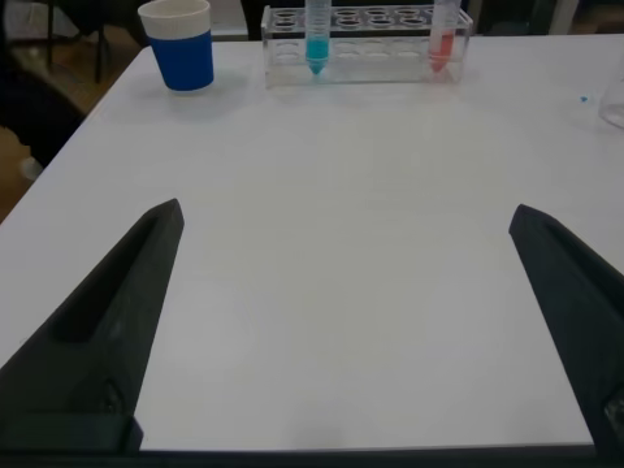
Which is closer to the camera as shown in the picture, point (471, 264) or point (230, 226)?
point (471, 264)

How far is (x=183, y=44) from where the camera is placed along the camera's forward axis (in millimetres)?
452

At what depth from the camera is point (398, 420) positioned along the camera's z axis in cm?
22.0

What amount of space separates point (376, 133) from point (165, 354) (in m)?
0.295

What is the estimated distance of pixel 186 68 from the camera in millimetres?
471

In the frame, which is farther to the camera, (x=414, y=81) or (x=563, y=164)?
(x=414, y=81)

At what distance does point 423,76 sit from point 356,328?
37.3 cm

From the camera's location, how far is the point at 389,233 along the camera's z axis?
0.322m

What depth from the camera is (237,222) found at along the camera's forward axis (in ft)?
1.095

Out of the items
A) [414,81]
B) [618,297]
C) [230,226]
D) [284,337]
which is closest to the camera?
[618,297]

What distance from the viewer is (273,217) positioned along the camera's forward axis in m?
0.337

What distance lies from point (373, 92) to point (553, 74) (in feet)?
0.778

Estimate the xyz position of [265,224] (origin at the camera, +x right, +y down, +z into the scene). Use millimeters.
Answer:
(-36, -8, 332)

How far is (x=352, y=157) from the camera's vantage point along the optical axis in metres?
0.397

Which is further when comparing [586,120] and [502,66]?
[502,66]

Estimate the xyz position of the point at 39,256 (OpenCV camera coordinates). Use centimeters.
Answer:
(-20.3, 1.7, 31.0)

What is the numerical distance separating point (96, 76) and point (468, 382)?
2574mm

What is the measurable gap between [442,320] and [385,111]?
27.5 centimetres

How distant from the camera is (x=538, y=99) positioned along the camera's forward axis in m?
0.478

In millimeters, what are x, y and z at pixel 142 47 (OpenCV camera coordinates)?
(-977, -1075, 2397)

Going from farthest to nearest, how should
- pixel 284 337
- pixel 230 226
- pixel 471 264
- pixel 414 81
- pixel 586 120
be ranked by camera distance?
pixel 414 81 > pixel 586 120 > pixel 230 226 > pixel 471 264 > pixel 284 337

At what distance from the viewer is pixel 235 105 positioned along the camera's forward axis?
0.478 metres

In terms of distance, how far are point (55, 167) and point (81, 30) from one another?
266.8cm
